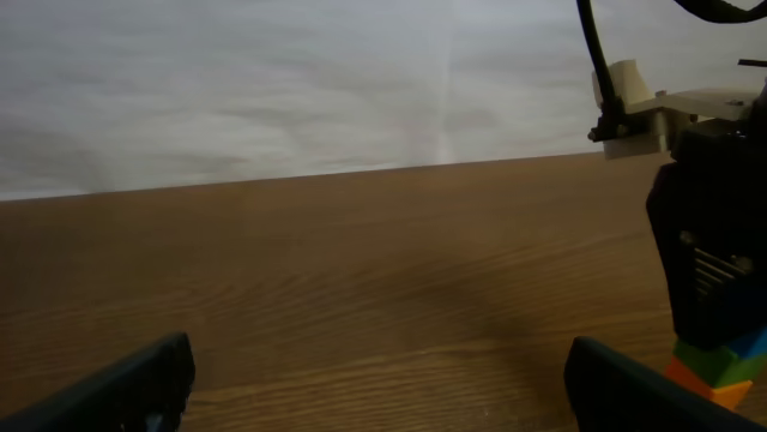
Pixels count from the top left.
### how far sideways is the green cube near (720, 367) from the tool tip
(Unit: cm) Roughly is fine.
My estimate is 18 cm right.

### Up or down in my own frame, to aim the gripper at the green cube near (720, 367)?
Move the gripper down.

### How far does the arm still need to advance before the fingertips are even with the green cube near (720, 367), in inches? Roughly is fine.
About 4 in, forward only.

